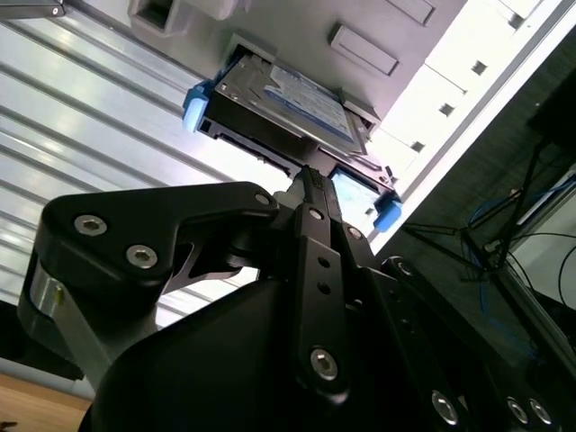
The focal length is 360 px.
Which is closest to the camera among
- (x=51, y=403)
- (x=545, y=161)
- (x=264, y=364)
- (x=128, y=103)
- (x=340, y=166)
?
(x=264, y=364)

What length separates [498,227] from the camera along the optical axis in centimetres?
127.9

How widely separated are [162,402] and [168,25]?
253 mm

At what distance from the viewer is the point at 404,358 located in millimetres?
72

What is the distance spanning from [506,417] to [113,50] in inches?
13.47

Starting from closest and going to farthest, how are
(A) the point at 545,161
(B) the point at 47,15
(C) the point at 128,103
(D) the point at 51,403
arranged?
(B) the point at 47,15 → (C) the point at 128,103 → (D) the point at 51,403 → (A) the point at 545,161

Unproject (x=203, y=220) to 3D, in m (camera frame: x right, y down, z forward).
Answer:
(-0.022, 0.002, 0.095)

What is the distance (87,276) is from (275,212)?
0.197ft

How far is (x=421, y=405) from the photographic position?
0.06m

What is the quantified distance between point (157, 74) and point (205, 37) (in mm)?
55

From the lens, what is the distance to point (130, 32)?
11.26 inches

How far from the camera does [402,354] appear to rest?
2.89 inches

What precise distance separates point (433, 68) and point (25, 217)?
1.406 ft

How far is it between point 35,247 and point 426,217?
1.34 m

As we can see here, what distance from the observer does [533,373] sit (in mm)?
1733

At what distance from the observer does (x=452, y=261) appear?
140.8 cm

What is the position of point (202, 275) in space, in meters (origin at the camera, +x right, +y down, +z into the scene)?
(-0.025, 0.018, 0.104)

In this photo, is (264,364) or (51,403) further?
(51,403)

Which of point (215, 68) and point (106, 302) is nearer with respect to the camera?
point (106, 302)

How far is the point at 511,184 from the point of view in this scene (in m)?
1.22

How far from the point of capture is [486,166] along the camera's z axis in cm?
118.3

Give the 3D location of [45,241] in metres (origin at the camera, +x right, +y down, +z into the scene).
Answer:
(-0.048, 0.006, 0.071)

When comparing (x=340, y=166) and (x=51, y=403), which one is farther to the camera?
(x=51, y=403)
